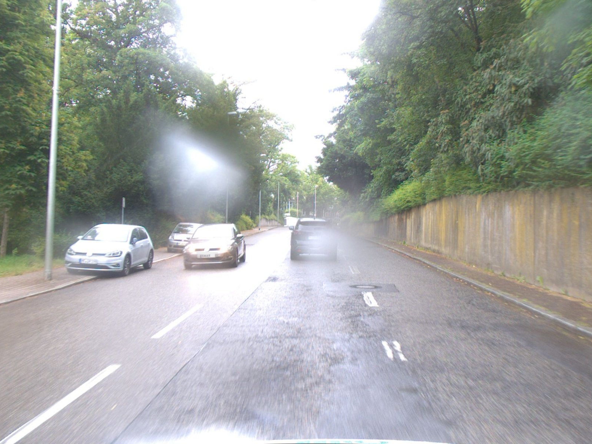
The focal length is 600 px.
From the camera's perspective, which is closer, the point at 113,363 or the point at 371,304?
the point at 113,363

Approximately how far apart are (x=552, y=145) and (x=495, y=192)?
580 centimetres

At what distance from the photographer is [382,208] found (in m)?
46.5

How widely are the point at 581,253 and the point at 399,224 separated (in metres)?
28.7

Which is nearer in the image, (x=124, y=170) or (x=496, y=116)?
(x=496, y=116)

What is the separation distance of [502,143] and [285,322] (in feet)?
29.4

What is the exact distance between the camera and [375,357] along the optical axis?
6703 mm

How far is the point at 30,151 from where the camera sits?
21130 mm

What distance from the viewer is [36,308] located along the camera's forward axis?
36.5 ft

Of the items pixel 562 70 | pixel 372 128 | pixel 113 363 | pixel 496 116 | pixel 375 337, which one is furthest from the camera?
pixel 372 128

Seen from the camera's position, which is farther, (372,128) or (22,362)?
(372,128)

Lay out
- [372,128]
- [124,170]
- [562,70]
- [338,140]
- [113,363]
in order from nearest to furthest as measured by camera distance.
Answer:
[113,363], [562,70], [124,170], [372,128], [338,140]

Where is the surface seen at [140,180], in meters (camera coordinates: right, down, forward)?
(-7.47, -1.92, 28.84)

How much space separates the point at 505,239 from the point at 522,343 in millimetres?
9600

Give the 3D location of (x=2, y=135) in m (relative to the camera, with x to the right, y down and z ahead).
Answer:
(-9.49, -2.68, 19.59)

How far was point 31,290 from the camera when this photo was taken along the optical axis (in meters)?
14.1

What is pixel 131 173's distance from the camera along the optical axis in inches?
1155

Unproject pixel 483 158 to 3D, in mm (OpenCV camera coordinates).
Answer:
(5693, -1832, 18038)

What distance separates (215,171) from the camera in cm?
4196

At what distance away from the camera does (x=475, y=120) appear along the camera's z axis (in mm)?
17922

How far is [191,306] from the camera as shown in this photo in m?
10.7

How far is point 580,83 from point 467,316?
540cm

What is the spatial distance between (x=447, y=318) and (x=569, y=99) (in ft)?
22.7
